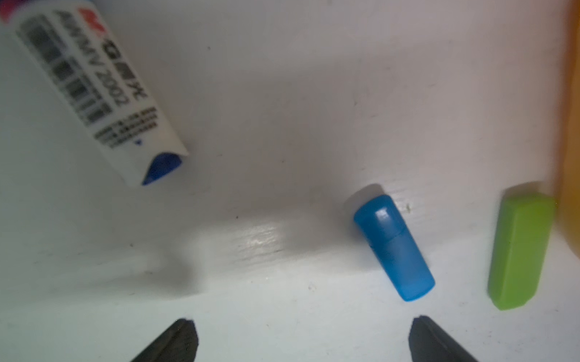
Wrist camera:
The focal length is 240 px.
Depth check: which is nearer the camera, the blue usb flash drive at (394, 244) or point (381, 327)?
The blue usb flash drive at (394, 244)
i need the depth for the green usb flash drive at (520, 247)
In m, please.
0.098 meters
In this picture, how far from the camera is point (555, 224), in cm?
10.3 centimeters
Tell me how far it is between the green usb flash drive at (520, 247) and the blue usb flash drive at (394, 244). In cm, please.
5.8 centimeters
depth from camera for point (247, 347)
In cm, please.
12.0 centimeters
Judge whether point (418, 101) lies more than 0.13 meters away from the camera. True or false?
False
